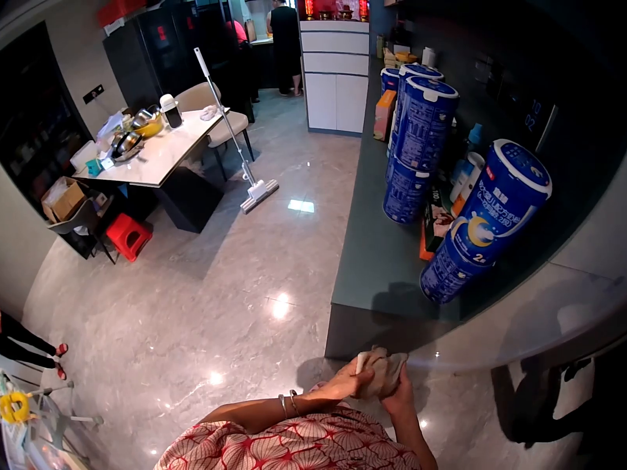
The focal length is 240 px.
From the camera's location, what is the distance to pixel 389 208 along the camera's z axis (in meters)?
0.549

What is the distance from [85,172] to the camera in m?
1.098

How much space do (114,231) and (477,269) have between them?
2.126 meters

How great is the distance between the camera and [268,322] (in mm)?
1337

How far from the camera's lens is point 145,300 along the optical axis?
1362 mm

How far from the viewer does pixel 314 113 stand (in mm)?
2190

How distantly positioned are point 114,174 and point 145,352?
1186 millimetres

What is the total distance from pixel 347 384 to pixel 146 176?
50.99 inches

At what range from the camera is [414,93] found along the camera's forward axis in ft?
1.094

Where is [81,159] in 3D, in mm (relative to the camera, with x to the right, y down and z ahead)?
(-1612, -542, 1035)

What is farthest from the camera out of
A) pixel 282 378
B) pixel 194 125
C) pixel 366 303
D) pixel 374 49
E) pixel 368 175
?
pixel 374 49

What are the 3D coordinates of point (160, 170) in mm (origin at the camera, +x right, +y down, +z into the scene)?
(-792, -340, 1046)

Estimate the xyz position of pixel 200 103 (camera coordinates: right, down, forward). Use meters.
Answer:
(-1.024, -1.232, 1.815)

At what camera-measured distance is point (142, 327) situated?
122.9 cm

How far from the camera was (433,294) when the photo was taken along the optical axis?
42.4cm

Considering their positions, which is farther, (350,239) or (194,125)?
(194,125)

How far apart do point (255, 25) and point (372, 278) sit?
11.796ft

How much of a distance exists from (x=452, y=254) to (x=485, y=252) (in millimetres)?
65

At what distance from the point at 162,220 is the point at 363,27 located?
233.9 centimetres

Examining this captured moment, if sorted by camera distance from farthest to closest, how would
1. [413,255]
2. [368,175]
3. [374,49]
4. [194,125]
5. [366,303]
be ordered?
[374,49] → [194,125] → [368,175] → [413,255] → [366,303]

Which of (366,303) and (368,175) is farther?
(368,175)

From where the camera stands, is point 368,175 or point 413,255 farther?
point 368,175

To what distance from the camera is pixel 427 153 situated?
15.37 inches
